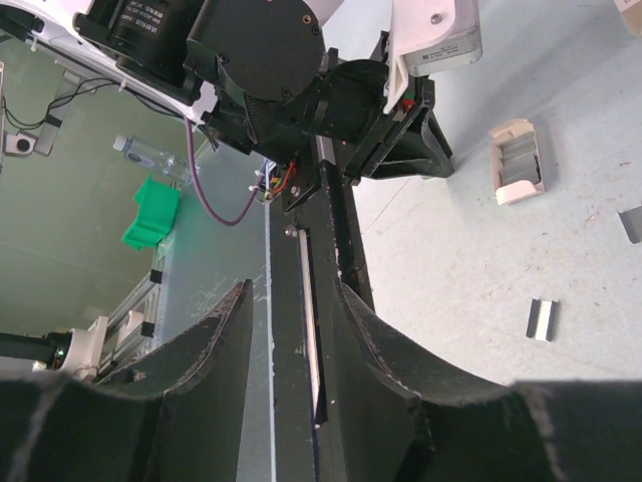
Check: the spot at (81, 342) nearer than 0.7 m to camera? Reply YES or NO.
NO.
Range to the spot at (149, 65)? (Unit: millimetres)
Its depth is about 269 mm.
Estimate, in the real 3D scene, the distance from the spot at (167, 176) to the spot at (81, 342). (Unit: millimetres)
They're about 438 mm apart.
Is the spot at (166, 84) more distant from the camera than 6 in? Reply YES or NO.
YES.
